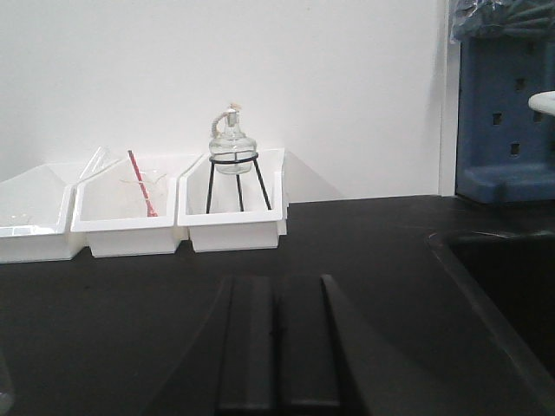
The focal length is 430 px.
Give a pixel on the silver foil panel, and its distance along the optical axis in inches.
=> I don't see a silver foil panel.
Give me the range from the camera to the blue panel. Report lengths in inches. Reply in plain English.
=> From where the picture was taken, the blue panel is about 29.8 inches away.
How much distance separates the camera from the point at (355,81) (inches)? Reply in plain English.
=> The range from the camera to the point at (355,81) is 30.7 inches.
